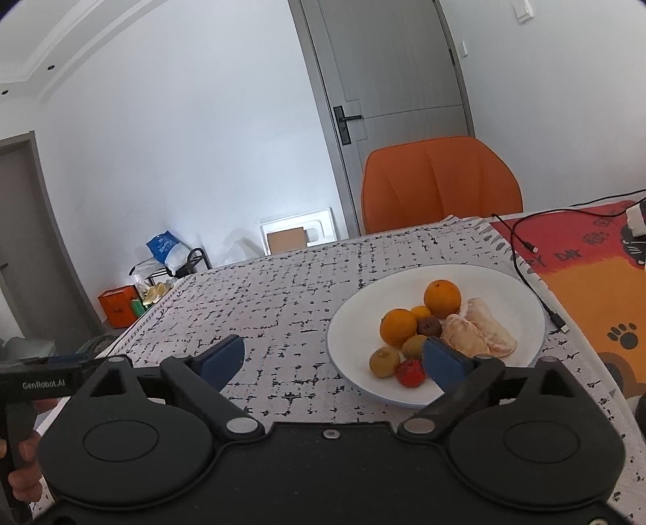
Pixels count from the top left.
<question>What depth would a depth sensor at the camera report for pixel (150, 364)?
a) 18 cm
b) 35 cm
c) 70 cm</question>
<answer>b</answer>
<question>Camera-to-pixel (524, 143) range?
a) 163 cm
b) 102 cm
c) 262 cm
d) 63 cm</question>
<answer>b</answer>
<question>Straight-line distance, pixel (389, 339) to pixel (227, 387)?
a) 18 cm
b) 25 cm</question>
<answer>a</answer>
